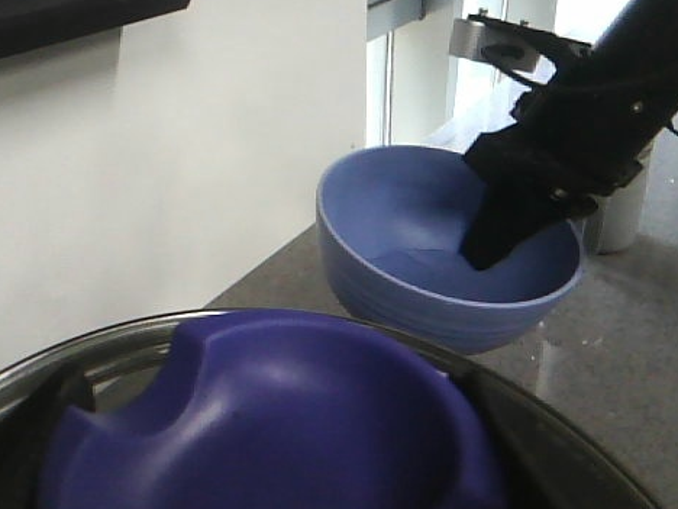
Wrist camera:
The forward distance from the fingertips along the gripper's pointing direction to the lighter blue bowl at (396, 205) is 34.6 cm.
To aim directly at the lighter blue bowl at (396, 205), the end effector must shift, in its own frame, down.
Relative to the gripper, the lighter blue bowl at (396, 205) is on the right.
